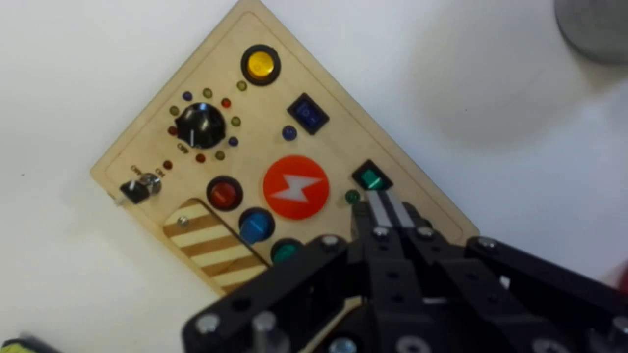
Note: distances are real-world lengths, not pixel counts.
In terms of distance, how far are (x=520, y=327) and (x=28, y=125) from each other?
30.8 cm

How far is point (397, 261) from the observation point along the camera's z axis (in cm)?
10.5

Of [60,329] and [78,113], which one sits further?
[60,329]

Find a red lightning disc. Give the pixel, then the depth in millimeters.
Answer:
[296, 188], 214 millimeters

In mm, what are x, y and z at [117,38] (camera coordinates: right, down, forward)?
(-128, -90, 234)

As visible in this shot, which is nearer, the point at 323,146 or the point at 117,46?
the point at 323,146

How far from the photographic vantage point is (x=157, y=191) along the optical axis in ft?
0.728

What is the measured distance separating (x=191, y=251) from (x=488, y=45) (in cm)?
22.0

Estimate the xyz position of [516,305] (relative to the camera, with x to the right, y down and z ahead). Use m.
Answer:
(0.049, 0.031, 0.088)

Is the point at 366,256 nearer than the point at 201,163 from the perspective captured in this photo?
Yes

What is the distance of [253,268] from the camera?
0.734 ft

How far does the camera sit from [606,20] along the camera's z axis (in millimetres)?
175

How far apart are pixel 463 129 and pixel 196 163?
0.166 meters

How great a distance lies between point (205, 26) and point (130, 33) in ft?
0.165

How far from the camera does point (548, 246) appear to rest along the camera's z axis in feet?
0.774

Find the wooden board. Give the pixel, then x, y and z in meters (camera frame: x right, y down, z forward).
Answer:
(333, 140), at (0.011, -0.021, 0.208)

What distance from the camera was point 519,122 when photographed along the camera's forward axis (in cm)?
22.2

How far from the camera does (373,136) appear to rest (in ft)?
0.675

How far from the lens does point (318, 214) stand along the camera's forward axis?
0.710 feet

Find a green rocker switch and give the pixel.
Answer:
(372, 179)
